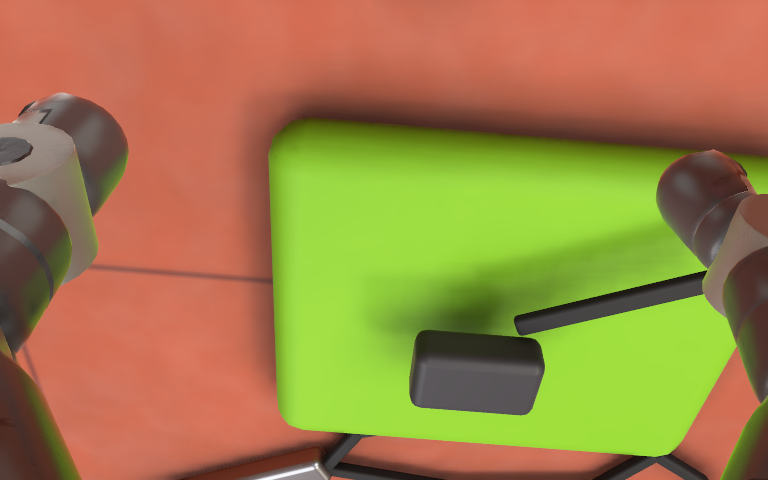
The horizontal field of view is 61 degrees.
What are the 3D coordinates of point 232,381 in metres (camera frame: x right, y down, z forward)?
(-0.133, 0.124, 0.574)

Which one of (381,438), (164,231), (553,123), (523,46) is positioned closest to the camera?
(523,46)

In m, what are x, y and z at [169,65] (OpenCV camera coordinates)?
(-0.131, -0.106, 0.400)

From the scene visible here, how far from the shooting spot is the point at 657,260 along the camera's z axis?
414 millimetres

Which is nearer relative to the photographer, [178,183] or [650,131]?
[650,131]

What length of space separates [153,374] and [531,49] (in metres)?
0.412

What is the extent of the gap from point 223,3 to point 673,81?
27.0 centimetres

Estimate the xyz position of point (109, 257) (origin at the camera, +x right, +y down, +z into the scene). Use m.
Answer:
(-0.207, 0.013, 0.494)

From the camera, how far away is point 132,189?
456 mm

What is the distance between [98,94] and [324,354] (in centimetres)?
23.1

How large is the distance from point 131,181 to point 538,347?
0.962 feet

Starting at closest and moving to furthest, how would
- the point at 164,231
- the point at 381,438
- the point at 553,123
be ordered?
the point at 553,123
the point at 164,231
the point at 381,438

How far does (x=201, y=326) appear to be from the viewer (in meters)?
0.534

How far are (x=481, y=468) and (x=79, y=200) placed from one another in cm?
57.7

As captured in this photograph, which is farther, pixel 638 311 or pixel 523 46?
pixel 638 311

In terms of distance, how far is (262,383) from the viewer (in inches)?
22.61

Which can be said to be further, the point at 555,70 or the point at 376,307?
the point at 376,307

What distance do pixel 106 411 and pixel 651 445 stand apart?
0.478 meters

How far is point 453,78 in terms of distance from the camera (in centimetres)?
39.8

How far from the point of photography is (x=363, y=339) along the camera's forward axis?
466 millimetres

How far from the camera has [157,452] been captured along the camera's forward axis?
64.2cm

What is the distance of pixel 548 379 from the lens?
0.484 metres

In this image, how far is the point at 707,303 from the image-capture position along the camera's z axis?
434mm
